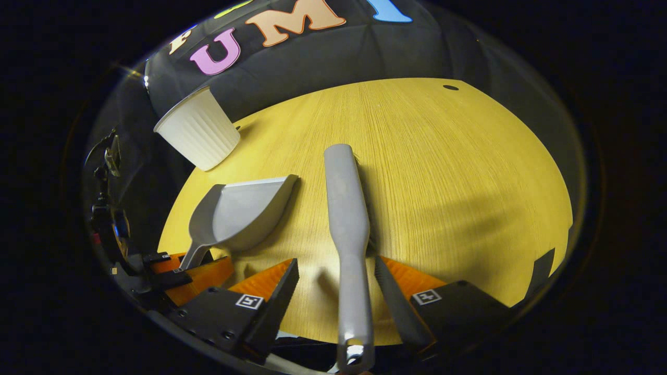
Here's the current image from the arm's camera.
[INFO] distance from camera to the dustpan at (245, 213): 223mm.
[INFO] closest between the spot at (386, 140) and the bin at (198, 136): The spot at (386, 140).
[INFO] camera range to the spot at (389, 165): 202mm.
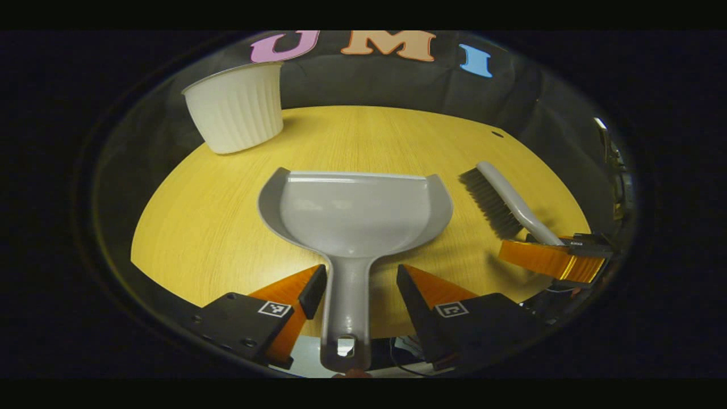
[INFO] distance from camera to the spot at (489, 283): 132mm.
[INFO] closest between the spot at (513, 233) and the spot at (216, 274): The spot at (216, 274).
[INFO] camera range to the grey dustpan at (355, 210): 182mm.
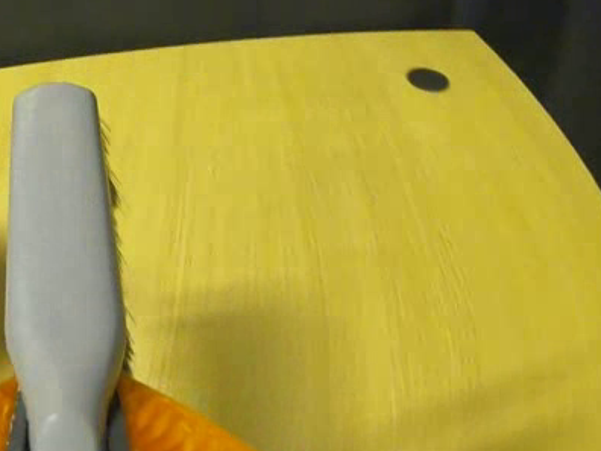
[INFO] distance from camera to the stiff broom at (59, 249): 112mm.
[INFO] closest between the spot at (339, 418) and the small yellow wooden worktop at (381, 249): The spot at (339, 418).
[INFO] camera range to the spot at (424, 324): 303mm.
